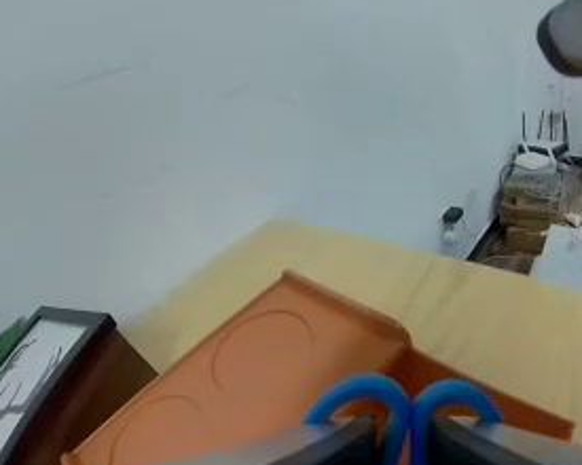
Prompt: Taking depth into account, what's the distance between the surface at column 354, row 436 and the surface at column 350, row 227? A rough figure will do.
Response: 69 cm

Prompt: Taking depth into account, what's the distance between the surface at column 511, row 324 and the surface at column 195, row 170? A rough figure will do.
Response: 48 cm

Prompt: Taking depth into account, what's the distance between the surface at column 530, row 68 and the surface at column 371, row 343? A rough figure will do.
Response: 218 cm

